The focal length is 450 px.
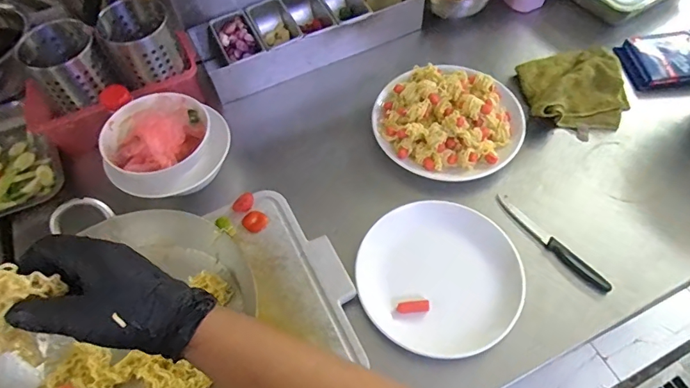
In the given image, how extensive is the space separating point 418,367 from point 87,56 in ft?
2.281

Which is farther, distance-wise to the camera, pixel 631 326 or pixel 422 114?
pixel 631 326

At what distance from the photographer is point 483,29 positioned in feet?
3.295

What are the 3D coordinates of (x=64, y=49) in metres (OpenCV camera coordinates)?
(-0.511, -0.264, 0.817)

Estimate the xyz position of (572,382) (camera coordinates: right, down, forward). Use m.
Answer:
(0.675, 0.559, 1.328)

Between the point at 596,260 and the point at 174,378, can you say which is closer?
the point at 174,378

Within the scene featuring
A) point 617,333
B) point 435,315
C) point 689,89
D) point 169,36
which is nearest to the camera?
point 435,315

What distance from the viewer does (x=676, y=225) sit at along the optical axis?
680 mm

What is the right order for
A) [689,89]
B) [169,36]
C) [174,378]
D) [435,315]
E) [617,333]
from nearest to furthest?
1. [174,378]
2. [435,315]
3. [169,36]
4. [689,89]
5. [617,333]

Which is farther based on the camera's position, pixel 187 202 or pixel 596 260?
pixel 187 202

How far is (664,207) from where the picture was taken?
2.319 feet

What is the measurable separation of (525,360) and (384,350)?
7.36 inches

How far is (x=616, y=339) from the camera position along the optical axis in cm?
137.3

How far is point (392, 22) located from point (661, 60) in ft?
1.688

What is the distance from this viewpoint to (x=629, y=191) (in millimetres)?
720

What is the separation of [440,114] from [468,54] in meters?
0.336

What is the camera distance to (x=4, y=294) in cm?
30.7

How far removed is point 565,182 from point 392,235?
313 mm

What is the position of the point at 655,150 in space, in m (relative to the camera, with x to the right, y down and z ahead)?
(0.527, -0.075, 0.761)

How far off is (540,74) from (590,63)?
9.4 cm

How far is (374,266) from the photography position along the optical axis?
2.152 ft

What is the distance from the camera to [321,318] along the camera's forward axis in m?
0.613

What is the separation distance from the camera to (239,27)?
870mm
